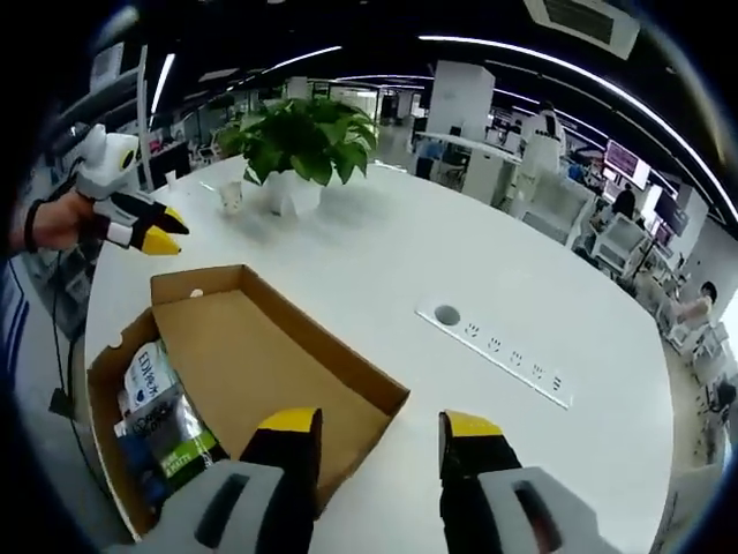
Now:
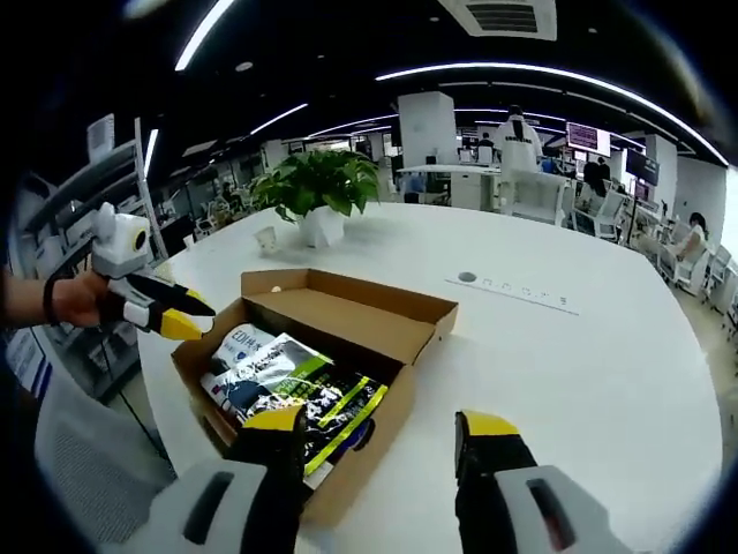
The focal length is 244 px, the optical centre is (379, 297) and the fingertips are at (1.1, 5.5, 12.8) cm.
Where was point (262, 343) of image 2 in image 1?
[158, 386]
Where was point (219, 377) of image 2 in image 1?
[119, 423]
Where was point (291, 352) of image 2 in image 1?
[179, 418]
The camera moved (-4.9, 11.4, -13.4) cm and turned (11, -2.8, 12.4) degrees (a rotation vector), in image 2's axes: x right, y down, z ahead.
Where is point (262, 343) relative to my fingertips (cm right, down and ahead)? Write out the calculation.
In image 1: (158, 386)
Lens distortion: too large to triangulate
Depth ≈ 28.5 cm
Right of the camera ≈ -15.1 cm
Down from the camera ≈ 5.9 cm
From the fingertips = (right, down, depth) − fingertips = (-15.1, 5.9, 28.5) − (1.1, 5.5, 12.8) = (-16.2, 0.4, 15.7) cm
If I closed now, would that point be between the fingertips? no
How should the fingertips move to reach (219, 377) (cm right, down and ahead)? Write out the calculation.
In image 1: (119, 423)
Lens distortion: too large to triangulate
Depth ≈ 22.2 cm
Right of the camera ≈ -18.1 cm
Down from the camera ≈ 9.1 cm
From the fingertips = (right, down, depth) − fingertips = (-18.1, 9.1, 22.2) − (1.1, 5.5, 12.8) = (-19.2, 3.6, 9.4) cm
If I closed now, would that point be between the fingertips? no
